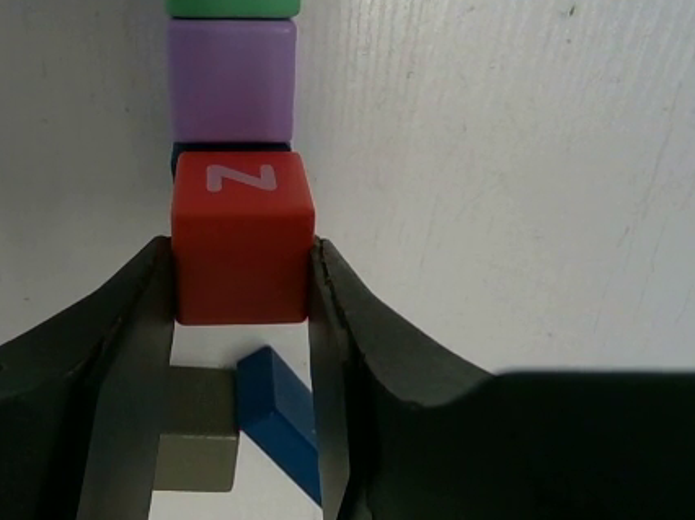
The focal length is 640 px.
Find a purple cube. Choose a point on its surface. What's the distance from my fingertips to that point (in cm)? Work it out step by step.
Where the fingertips would meet: at (244, 252), depth ~ 14.9 cm
Purple cube: at (230, 80), depth ~ 14.7 cm
Forward = object depth - fingertip depth = 14.7 - 14.9 = -0.2 cm
Right of the fingertips ~ -0.3 cm
Down from the fingertips ~ -3.9 cm
Straight-line distance = sqrt(forward**2 + right**2 + down**2) = sqrt((-0.2)**2 + (-0.3)**2 + (-3.9)**2) = 3.9 cm
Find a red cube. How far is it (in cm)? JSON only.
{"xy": [242, 238], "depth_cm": 13.2}
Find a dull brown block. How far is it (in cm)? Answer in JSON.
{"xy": [193, 449], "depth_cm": 20.5}
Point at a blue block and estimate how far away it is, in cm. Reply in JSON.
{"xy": [274, 406], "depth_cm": 20.2}
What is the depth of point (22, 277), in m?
0.205
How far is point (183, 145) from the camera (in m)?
0.154
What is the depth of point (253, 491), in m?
0.261
